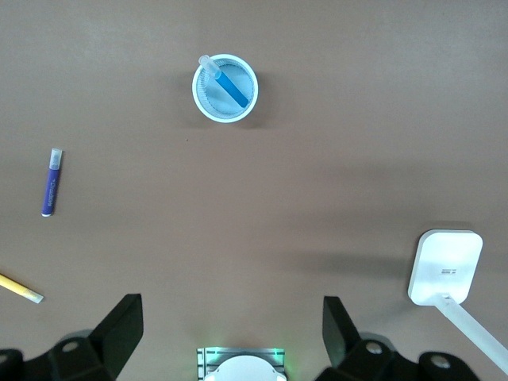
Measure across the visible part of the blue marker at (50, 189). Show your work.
Real size ≈ 12.9 cm
Endpoints: (46, 216), (57, 148)
Size in the image = √((57 - 46)² + (216 - 148)²) = 69 px
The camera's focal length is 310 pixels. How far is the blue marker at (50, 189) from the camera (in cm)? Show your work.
Depth = focal length · real size / size in the image = 310 · 12.9 / 69 = 58.0 cm
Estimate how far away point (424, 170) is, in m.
0.557
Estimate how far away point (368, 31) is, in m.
0.486
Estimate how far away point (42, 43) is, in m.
0.485
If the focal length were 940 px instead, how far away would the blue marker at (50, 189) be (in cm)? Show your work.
Depth = focal length · real size / size in the image = 940 · 12.9 / 69 = 175.7 cm
